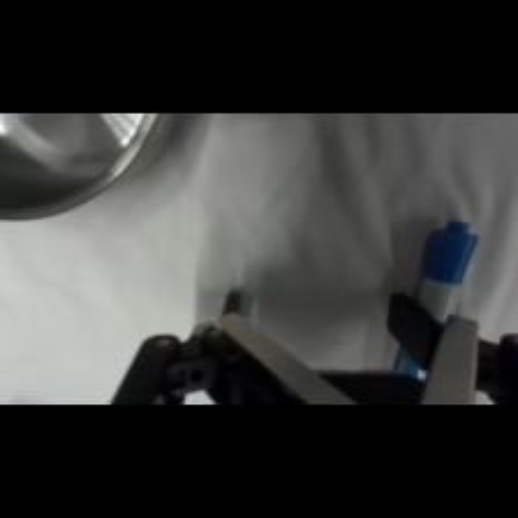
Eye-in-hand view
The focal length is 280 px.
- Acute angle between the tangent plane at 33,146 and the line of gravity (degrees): 82 degrees
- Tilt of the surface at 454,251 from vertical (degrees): 72 degrees
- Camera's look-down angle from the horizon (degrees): 78 degrees
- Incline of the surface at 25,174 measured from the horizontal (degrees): 70 degrees
